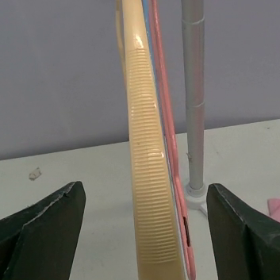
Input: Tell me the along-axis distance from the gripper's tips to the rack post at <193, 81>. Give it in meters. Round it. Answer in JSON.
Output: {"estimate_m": 0.19}
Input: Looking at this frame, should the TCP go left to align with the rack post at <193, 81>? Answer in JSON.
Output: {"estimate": false}
